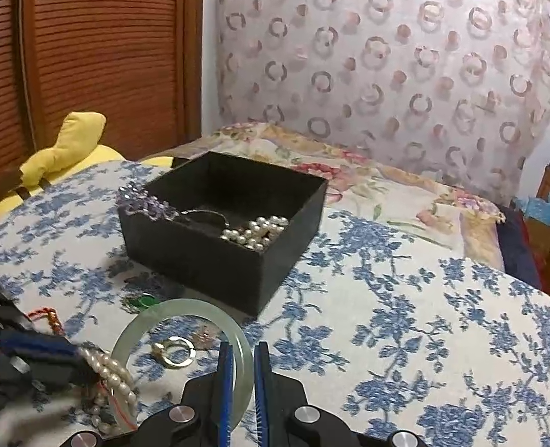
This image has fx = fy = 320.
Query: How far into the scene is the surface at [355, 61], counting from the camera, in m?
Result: It's 1.801 m away.
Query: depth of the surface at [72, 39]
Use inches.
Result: I'd estimate 27.6 in.
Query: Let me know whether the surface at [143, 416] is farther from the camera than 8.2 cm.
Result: yep
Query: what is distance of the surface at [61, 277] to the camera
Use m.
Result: Around 0.225 m.
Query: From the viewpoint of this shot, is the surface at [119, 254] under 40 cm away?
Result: yep
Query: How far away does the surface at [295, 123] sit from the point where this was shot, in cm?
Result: Roughly 215.5 cm from the viewpoint.
